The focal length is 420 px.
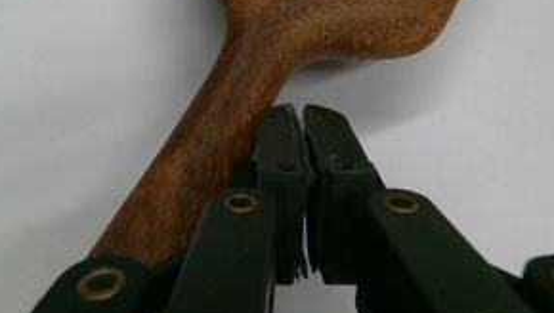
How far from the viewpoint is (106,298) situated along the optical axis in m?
0.06

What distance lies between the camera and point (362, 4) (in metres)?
0.10

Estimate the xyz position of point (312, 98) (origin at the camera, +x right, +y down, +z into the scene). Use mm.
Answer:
(11, -18, 130)

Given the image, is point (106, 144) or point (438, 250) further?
point (106, 144)

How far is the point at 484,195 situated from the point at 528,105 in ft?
0.13

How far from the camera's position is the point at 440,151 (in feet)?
0.44

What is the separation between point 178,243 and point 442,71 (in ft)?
0.35

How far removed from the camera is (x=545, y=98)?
0.482ft

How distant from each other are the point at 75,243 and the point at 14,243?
0.01 metres

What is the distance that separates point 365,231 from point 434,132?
74mm

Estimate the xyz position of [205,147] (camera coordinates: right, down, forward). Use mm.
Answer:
(-16, -2, 93)

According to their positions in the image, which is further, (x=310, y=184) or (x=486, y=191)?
(x=486, y=191)

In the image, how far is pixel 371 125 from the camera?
131 millimetres

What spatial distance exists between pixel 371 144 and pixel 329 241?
2.29 inches

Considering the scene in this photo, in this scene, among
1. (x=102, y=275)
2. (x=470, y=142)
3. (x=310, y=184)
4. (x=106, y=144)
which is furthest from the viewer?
(x=470, y=142)

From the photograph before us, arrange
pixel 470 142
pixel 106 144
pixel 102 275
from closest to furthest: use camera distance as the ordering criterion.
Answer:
pixel 102 275
pixel 106 144
pixel 470 142

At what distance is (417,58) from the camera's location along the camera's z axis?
141mm

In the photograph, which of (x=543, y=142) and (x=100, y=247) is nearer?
(x=100, y=247)

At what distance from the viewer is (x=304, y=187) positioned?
2.97 inches

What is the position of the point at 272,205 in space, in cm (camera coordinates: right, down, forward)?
(-0.1, 0.8, 7.0)

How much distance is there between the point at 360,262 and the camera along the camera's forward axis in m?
0.08

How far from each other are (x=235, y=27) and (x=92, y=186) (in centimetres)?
5.7

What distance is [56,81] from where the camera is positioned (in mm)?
117
